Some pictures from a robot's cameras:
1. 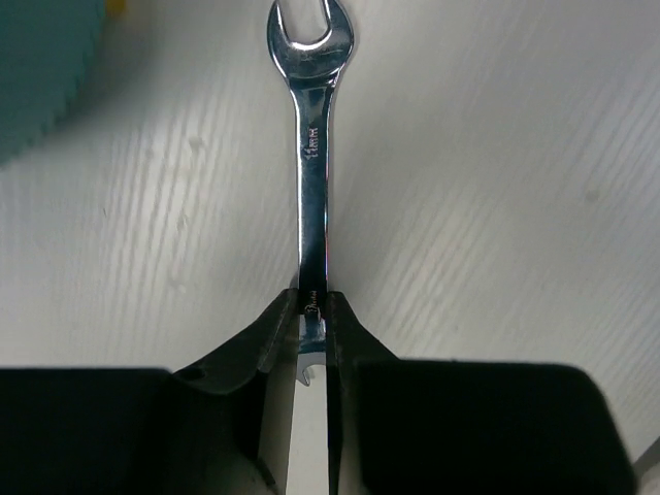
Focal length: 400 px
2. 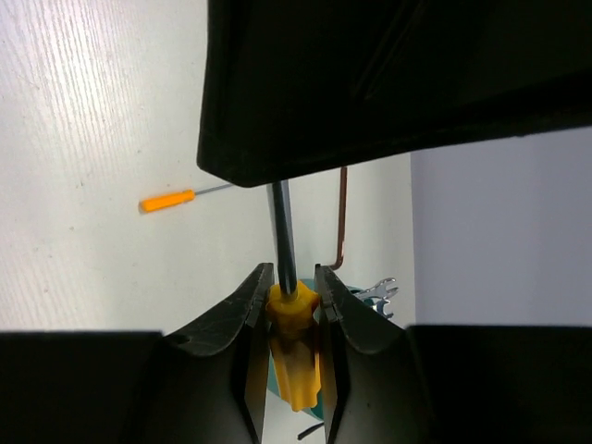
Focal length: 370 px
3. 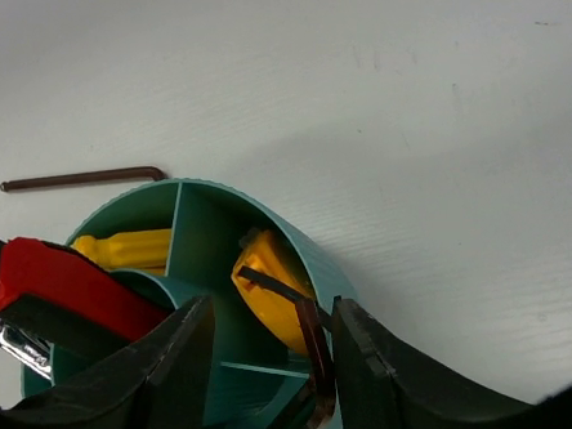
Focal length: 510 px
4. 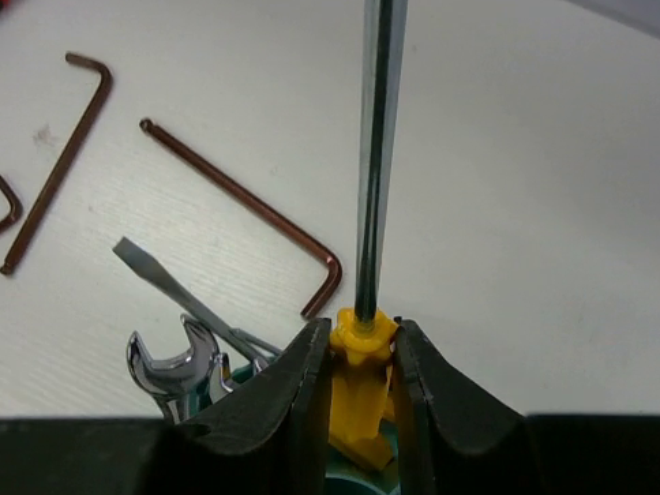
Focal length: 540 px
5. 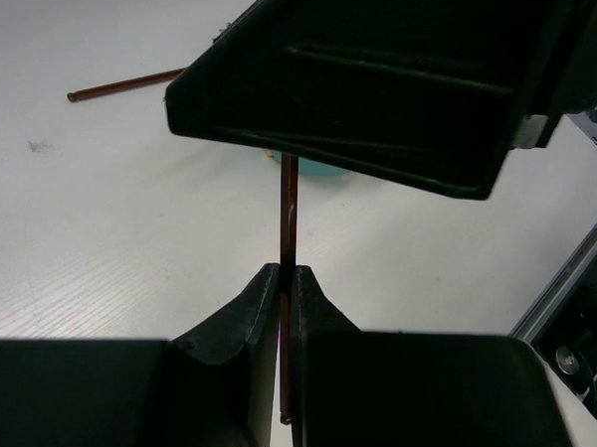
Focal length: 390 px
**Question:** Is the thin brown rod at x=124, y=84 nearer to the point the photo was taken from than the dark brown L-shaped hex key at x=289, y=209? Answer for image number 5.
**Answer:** No

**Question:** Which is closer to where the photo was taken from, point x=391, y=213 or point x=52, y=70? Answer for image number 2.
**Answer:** Point x=52, y=70

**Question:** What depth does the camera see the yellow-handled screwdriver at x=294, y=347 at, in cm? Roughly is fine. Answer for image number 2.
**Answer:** 11 centimetres

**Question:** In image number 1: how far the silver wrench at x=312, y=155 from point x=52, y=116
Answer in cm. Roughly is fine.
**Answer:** 8 centimetres

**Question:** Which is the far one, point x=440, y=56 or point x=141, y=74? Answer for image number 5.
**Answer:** Point x=141, y=74

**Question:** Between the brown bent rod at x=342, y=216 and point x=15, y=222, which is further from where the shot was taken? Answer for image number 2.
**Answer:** The brown bent rod at x=342, y=216

